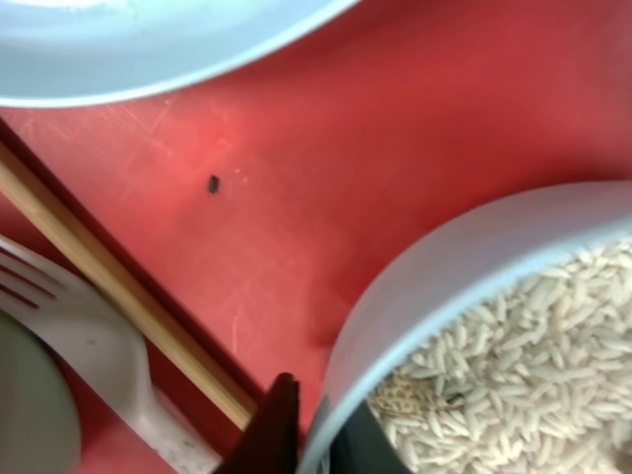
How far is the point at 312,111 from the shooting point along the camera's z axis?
3.29 inches

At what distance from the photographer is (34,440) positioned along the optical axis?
0.102 meters

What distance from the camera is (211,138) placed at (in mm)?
88

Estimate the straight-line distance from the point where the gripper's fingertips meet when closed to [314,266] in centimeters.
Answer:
2.8

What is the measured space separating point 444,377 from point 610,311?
0.038 metres

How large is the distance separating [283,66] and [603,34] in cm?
5.6

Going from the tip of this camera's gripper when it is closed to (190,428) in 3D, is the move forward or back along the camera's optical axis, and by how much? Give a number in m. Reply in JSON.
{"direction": "forward", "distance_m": 0.023}

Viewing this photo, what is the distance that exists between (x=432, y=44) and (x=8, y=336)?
118 millimetres

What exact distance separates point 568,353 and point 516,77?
0.061 meters

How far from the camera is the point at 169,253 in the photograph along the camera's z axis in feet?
0.329

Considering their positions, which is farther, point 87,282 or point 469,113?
point 87,282

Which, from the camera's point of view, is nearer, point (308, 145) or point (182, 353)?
point (308, 145)

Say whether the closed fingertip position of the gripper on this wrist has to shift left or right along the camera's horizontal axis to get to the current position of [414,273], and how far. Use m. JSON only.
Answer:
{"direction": "right", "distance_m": 0.020}

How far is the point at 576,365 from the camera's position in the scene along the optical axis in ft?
0.316

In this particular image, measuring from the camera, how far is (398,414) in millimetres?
102

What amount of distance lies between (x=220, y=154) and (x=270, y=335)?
4.6cm

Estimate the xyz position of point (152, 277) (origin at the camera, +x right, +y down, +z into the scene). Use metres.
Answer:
(-0.040, 0.010, 0.104)

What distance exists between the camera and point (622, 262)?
8.8 centimetres

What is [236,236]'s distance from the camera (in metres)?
0.097

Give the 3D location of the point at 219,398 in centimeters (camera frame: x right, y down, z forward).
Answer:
(-2.5, 4.2, 11.1)

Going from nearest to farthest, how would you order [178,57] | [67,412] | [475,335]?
[178,57] → [475,335] → [67,412]

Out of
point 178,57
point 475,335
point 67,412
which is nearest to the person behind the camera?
point 178,57

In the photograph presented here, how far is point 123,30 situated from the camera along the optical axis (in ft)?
0.251

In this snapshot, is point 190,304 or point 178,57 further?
point 190,304

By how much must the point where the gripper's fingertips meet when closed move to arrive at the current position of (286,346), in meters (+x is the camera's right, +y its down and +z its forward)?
(-0.006, -0.007, 0.012)

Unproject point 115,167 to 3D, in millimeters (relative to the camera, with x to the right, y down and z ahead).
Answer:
(-44, -15, 93)
